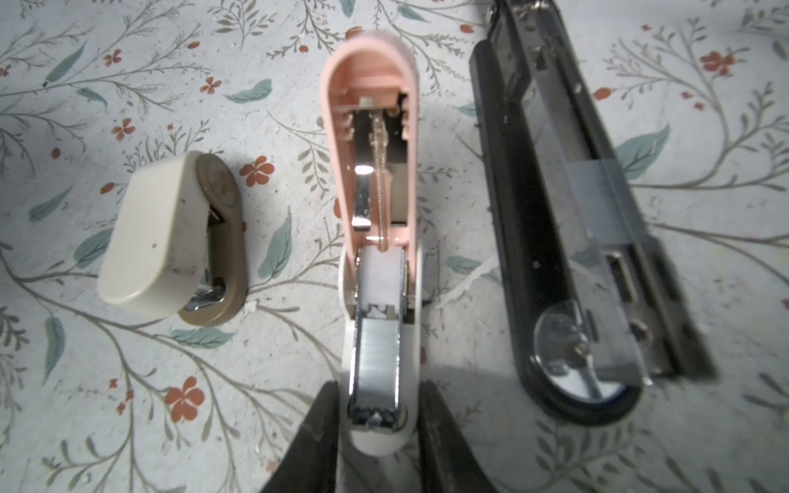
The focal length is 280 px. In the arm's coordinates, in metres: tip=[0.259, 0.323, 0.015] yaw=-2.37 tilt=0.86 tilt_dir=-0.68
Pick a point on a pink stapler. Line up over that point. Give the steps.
Pink stapler: at (368, 79)
Going straight down, the gripper lands at: (376, 397)
Gap right in the image ≈ 0.006 m (measured in the arm's xy plane; from this camera angle, the point appears left of the landing spot)
Gap up in the image ≈ 0.065 m
Image right, in the arm's axes = (cos(yaw), sin(yaw)) = (cos(-2.37), sin(-2.37)) = (-0.717, -0.697)
Image up, in the arm's axes = (-sin(yaw), cos(yaw)) = (0.697, -0.717)
Move = gap right × image right + gap up × image up = 0.006 × (-0.717, -0.697) + 0.065 × (0.697, -0.717) = (0.041, -0.051) m
Goal = tip + move = (0.259, 0.323) + (0.041, -0.051) = (0.300, 0.272) m
Length of the move = √(0.041² + (-0.051)²) = 0.065 m
Already lined up (within 0.02 m)? 0.065 ≥ 0.02, so no
